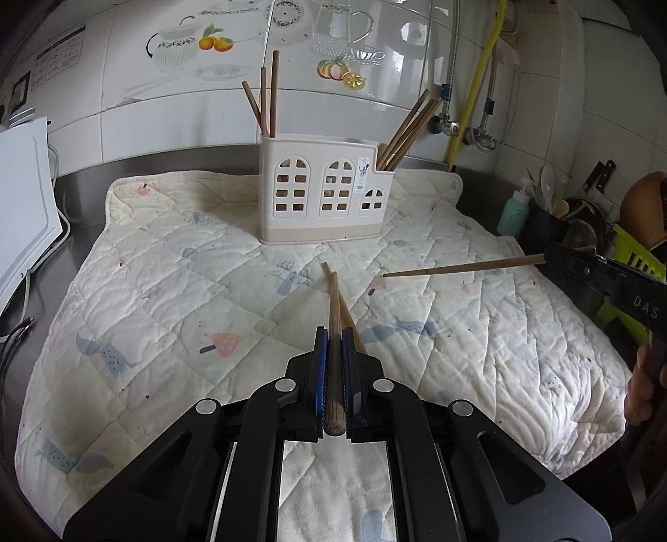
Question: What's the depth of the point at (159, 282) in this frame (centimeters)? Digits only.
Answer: 24.3

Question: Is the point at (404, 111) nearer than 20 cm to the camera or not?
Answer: no

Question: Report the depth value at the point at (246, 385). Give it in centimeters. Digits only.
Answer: 17.1

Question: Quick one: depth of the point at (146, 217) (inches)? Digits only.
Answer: 14.3

